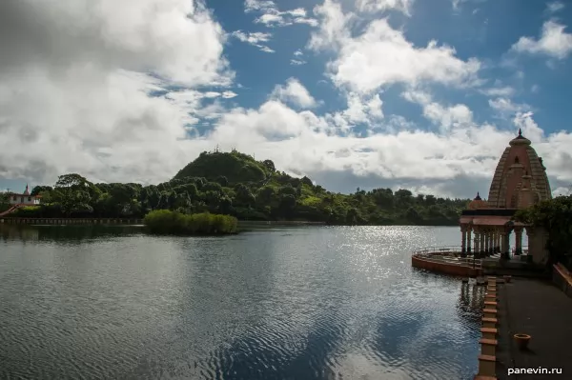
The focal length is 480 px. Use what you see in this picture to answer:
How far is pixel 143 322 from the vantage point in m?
27.3

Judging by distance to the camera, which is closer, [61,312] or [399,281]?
[61,312]

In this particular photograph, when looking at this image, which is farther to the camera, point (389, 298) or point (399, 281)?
point (399, 281)

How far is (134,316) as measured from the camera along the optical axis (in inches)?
1126

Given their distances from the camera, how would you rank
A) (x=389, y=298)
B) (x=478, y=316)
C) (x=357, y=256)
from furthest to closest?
(x=357, y=256) → (x=389, y=298) → (x=478, y=316)

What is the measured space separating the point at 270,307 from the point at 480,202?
96.9 feet

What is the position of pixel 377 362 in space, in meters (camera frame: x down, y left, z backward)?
(7.57, -4.04, -20.91)

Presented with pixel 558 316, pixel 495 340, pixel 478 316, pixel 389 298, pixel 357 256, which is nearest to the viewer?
pixel 495 340

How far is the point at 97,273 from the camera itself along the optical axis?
45062 millimetres

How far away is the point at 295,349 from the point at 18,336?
555 inches

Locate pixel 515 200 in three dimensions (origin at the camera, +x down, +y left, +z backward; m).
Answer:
(1.07, -23.48, -48.81)

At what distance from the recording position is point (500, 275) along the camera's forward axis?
39469 mm

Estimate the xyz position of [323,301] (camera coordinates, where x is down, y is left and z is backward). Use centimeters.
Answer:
(791, -267, -3378)

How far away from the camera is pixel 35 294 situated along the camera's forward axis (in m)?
34.7

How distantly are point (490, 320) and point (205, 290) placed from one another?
74.6 ft

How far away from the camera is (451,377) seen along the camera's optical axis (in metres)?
19.0

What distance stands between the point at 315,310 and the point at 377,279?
15415mm

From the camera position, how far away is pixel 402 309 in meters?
31.3

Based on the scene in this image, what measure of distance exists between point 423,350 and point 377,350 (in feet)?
6.87

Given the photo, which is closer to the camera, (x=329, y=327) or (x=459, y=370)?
(x=459, y=370)

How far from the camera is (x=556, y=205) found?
36188mm

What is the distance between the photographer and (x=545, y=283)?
3456 centimetres

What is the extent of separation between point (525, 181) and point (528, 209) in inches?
253
